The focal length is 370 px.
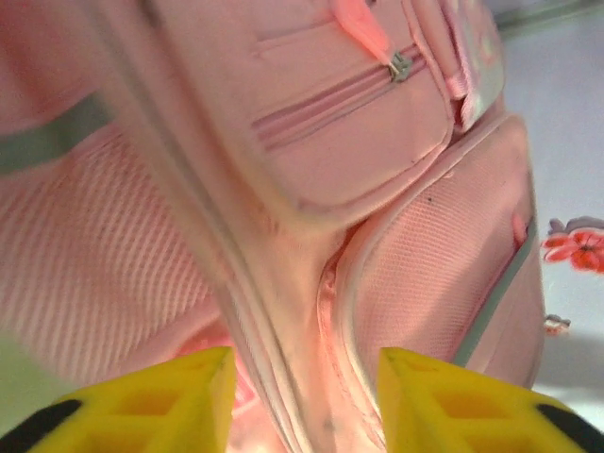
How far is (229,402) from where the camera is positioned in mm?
88

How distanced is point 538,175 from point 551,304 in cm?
21.5

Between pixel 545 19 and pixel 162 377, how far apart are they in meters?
0.739

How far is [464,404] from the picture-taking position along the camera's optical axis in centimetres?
7.1

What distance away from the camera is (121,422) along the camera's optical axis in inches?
2.31

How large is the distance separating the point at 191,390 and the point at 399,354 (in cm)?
4.6

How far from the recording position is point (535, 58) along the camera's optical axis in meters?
0.597

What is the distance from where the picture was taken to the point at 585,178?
566mm

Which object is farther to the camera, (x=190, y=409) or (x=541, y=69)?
(x=541, y=69)

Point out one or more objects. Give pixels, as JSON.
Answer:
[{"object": "backpack", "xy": [377, 142]}]

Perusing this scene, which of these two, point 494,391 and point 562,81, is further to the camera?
point 562,81

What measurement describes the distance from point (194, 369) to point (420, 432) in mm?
45

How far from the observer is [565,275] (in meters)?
0.593

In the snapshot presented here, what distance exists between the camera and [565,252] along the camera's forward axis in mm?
591

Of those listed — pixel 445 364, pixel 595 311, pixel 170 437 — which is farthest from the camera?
pixel 595 311

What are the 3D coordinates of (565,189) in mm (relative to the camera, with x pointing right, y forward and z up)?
(420, 585, 59)

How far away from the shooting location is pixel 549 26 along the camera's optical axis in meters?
0.580

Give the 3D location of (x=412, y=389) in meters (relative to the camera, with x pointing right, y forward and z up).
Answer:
(0.021, 0.069, -0.031)
